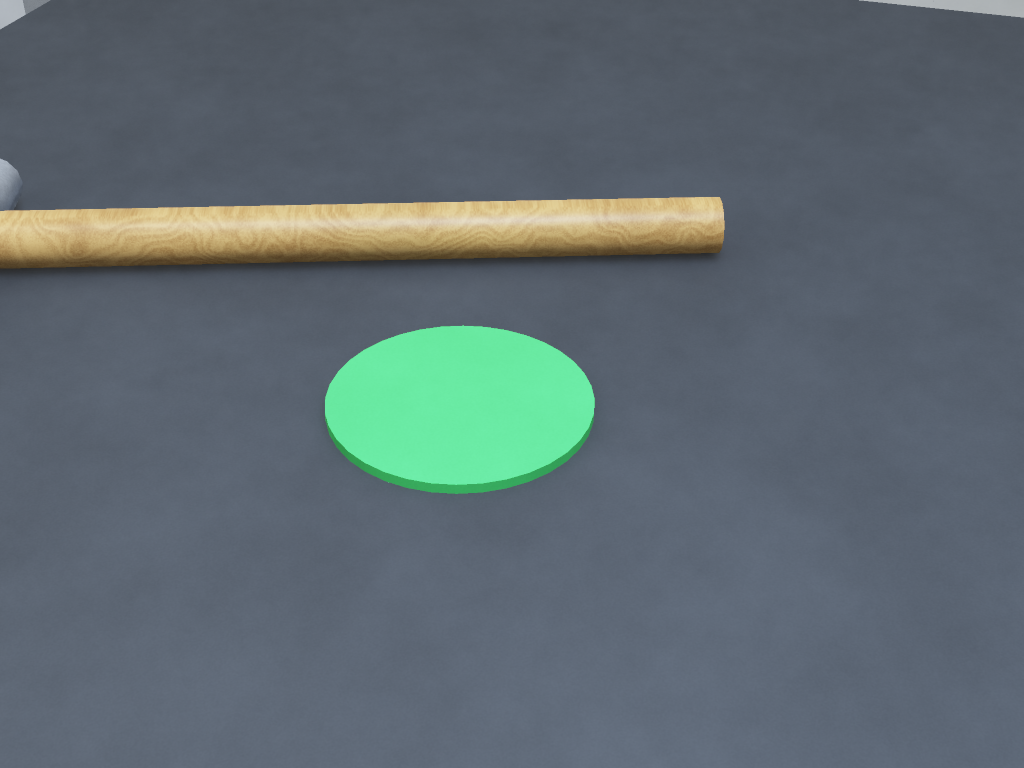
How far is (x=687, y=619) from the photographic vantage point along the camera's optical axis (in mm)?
403

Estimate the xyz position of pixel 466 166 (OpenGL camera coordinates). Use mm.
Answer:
(-23, 108, -657)

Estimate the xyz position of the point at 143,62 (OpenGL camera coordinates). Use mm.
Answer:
(-213, 186, -763)

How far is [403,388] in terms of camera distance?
494 mm

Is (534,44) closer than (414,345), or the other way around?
(414,345)

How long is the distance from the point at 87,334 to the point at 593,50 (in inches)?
15.04

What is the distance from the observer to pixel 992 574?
0.421m

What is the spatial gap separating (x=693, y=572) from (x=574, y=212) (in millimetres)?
201

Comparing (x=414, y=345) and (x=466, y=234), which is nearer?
(x=414, y=345)

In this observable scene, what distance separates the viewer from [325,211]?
1.846 feet

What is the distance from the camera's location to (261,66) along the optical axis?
0.760 m

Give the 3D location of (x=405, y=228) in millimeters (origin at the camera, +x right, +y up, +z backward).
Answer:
(-45, 66, -562)

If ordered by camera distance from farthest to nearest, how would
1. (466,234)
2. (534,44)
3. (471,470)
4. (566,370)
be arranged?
(534,44)
(466,234)
(566,370)
(471,470)

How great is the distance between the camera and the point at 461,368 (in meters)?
0.505

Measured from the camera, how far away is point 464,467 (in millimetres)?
456

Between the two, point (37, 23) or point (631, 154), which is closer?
point (631, 154)

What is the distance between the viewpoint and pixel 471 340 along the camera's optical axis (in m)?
0.521

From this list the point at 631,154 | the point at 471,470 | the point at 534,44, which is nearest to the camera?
the point at 471,470

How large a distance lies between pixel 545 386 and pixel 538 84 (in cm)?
30.0

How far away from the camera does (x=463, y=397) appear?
0.489 meters

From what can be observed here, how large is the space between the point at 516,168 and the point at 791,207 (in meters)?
0.136

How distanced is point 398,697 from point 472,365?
163 mm

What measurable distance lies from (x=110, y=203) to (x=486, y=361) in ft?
0.736
